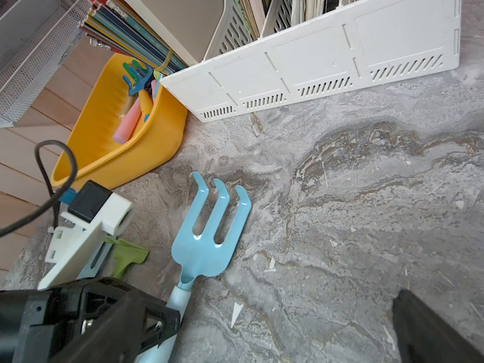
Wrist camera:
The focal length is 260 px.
- the white file organizer near (x=388, y=38) sideways correction: right by 10.2 centimetres
- the yellow storage box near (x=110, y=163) sideways correction: left by 23.2 centimetres
- approach-axis distance from fingertips to the yellow storage box: 26.7 centimetres
